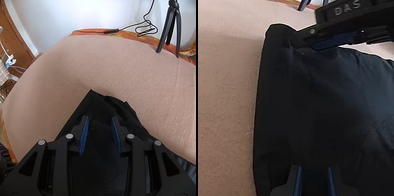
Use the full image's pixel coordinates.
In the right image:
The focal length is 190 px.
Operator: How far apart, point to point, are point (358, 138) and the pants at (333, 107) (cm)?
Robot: About 3.7 centimetres.
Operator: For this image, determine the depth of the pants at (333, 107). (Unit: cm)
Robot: About 17.5 centimetres.
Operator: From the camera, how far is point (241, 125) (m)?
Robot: About 0.147 metres.
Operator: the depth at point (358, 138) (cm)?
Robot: About 15.6 centimetres.
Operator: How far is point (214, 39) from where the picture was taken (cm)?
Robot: About 23.8 centimetres.
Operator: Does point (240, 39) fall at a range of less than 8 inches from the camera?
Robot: Nope.
